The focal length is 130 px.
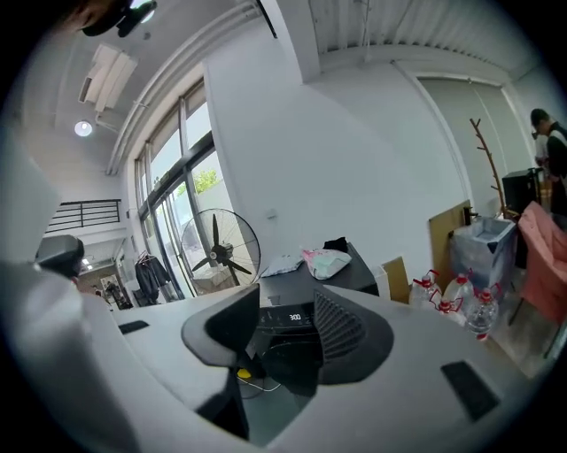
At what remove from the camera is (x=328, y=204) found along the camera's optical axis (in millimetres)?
1216

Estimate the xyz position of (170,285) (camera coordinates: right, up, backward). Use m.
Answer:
(-3.343, -1.830, -3.031)

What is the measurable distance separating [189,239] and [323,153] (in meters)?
2.73

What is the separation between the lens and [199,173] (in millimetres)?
2070

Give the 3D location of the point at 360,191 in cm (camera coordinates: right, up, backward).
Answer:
(70.4, 29.5, -112.4)

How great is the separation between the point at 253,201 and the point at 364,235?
1176mm

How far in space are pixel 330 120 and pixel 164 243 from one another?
4106mm

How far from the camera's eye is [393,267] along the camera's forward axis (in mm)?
1016

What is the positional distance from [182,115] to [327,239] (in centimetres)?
378.5

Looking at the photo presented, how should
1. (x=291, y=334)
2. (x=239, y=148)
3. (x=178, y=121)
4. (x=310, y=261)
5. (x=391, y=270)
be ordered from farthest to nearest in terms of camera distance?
(x=178, y=121)
(x=239, y=148)
(x=391, y=270)
(x=310, y=261)
(x=291, y=334)

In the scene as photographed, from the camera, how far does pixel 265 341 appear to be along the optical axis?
0.50 metres

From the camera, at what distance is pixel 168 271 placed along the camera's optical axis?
2649mm

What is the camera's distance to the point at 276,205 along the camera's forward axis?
1.35m

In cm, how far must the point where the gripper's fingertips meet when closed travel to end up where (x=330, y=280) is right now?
49.4

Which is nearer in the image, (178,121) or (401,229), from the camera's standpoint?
(401,229)

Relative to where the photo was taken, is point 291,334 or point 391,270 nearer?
point 291,334

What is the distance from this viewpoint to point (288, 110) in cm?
117.5

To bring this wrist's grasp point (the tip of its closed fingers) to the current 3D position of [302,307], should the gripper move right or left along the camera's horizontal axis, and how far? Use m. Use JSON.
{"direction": "right", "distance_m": 0.073}

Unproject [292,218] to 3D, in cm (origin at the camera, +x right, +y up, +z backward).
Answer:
(8.7, 4.4, -132.2)

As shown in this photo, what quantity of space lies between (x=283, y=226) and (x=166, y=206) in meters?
2.87

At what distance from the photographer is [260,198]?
1.38m

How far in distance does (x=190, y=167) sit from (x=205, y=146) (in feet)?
1.83

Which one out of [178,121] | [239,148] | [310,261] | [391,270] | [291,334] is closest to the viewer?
[291,334]

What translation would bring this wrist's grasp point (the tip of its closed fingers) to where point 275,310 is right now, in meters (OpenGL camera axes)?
(-0.028, -0.284, -0.359)

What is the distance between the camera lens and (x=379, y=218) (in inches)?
43.46

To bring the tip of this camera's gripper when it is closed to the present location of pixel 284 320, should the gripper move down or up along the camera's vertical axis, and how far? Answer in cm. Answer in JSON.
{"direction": "down", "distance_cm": 33.0}

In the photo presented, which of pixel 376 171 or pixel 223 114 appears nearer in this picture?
pixel 376 171
